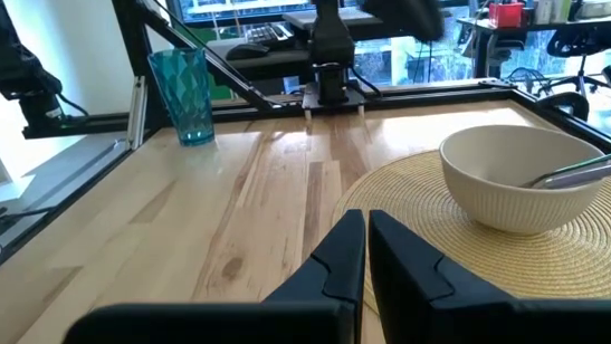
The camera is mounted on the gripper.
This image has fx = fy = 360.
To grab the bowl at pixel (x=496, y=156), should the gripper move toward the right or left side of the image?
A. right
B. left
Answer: A
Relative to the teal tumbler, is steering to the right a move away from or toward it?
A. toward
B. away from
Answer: B
